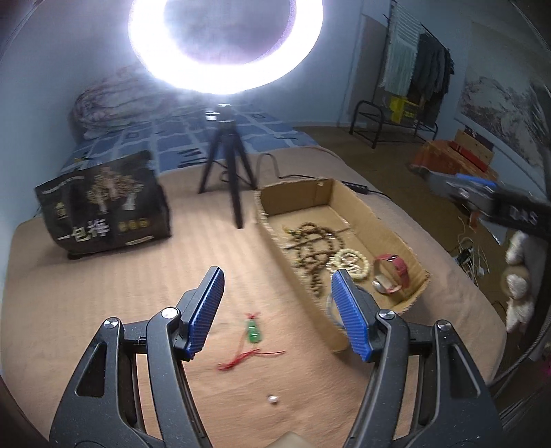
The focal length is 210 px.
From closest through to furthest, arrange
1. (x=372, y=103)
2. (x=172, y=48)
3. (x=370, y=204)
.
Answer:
1. (x=172, y=48)
2. (x=370, y=204)
3. (x=372, y=103)

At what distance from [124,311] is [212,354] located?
0.14 metres

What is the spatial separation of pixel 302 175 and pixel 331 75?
5.543 feet

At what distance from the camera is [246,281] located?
281 mm

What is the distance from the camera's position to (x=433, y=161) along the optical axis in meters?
1.24

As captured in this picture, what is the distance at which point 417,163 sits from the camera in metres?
1.37

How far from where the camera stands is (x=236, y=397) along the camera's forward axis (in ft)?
0.53

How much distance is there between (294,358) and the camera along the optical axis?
0.672ft

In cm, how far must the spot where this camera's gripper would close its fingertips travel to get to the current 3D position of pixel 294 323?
14.7

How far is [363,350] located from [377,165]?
1.57m

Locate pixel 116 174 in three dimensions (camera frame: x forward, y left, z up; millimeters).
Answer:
(230, 223, 60)

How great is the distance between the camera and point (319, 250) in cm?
32.7

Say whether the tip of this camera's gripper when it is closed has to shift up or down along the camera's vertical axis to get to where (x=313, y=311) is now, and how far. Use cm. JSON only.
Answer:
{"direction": "down", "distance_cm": 6.9}

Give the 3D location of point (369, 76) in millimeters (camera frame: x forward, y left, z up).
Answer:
(1716, -982, 1483)

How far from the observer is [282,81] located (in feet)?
4.85

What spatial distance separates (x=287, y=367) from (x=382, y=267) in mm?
213

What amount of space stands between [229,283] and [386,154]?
5.946ft

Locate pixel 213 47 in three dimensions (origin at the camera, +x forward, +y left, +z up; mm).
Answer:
(210, 85, 231)

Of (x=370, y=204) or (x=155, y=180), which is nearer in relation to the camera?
(x=155, y=180)

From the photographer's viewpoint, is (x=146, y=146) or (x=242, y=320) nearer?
(x=242, y=320)

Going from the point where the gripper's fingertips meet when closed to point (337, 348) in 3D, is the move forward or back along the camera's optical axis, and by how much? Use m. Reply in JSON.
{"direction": "forward", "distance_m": 0.067}

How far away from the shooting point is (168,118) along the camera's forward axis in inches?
33.08

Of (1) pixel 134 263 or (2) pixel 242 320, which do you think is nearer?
(2) pixel 242 320

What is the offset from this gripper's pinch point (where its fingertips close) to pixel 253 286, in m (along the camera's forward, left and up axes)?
(0.146, 0.030, -0.058)

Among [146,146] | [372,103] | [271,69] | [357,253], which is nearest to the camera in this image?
[271,69]

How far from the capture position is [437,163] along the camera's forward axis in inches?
47.95

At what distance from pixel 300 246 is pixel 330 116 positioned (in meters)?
1.97
